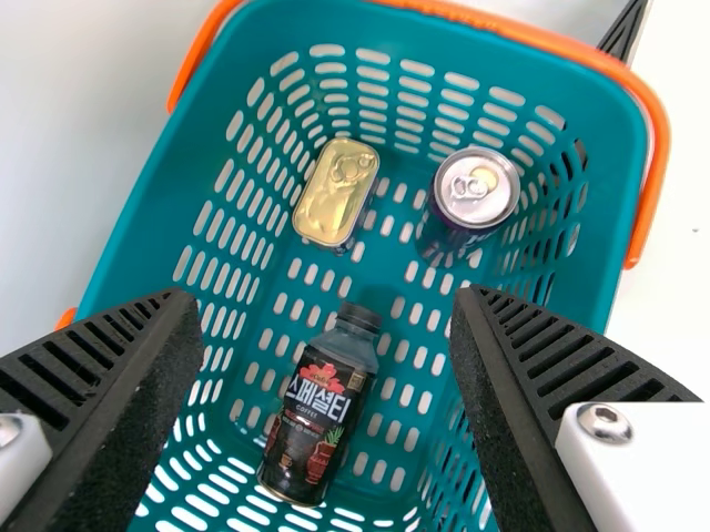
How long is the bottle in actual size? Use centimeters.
approximately 16.1 cm
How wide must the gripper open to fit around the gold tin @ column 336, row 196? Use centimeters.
approximately 5.8 cm
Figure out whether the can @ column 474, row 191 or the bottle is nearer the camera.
the can
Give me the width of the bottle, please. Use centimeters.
approximately 6.3 cm
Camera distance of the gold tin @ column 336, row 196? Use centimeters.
approximately 39.4 cm
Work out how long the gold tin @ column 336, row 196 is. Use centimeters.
approximately 10.3 cm
